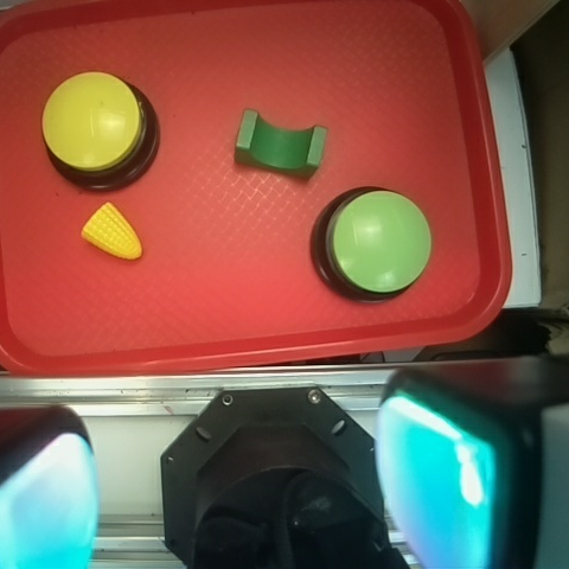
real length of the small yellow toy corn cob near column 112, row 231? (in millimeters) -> It measures roughly 42 mm.
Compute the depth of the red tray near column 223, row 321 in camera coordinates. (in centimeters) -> The red tray near column 223, row 321 sits about 28.6 cm away.
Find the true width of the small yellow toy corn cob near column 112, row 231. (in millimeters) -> Maybe 26 mm.
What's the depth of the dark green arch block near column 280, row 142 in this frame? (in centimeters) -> Depth: 26.9 cm.
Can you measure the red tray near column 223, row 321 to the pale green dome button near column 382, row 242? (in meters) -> I get 0.122 m.
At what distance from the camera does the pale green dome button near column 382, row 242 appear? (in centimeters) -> It's roughly 24.9 cm from the lens.
